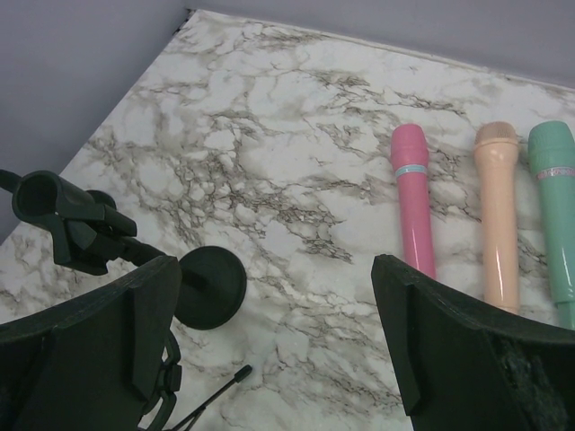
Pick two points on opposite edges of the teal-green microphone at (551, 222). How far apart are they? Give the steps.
Real span ≈ 18.7 cm
Edges: (551, 121), (551, 291)
Span in the image = 291 − 121 = 170 px
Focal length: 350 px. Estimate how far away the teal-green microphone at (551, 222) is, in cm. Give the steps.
Distance from the camera = focal length × real span ÷ span in the image = 350 × 18.7 ÷ 170 = 38.5 cm
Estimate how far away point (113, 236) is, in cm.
27.6
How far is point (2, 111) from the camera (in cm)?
57.2
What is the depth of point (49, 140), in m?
0.65
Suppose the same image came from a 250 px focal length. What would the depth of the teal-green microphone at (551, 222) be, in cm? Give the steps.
Distance from the camera = focal length × real span ÷ span in the image = 250 × 18.7 ÷ 170 = 27.5 cm
